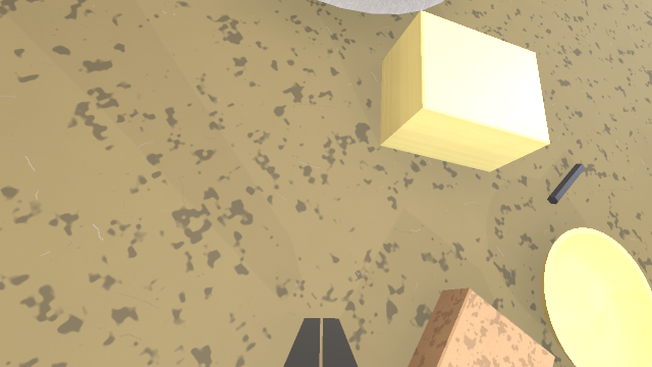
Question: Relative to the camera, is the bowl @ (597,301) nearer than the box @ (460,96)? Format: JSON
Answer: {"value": false}

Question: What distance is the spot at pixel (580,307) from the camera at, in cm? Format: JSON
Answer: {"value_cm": 19.6}

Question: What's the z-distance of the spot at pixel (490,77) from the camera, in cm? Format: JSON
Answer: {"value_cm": 17.4}

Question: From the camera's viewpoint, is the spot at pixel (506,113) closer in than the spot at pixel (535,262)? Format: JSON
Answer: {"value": true}

